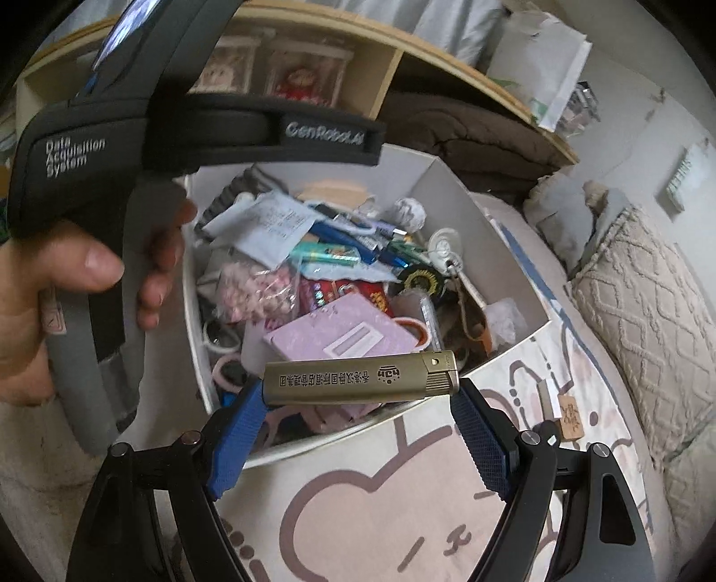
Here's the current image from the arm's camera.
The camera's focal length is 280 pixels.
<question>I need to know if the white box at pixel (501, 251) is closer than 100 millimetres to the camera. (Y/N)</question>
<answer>N</answer>
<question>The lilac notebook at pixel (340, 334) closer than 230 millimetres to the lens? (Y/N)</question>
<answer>Y</answer>
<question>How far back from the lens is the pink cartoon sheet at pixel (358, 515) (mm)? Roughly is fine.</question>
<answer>~176 millimetres</answer>
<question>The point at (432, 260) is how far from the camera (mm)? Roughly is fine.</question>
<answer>~313 millimetres</answer>
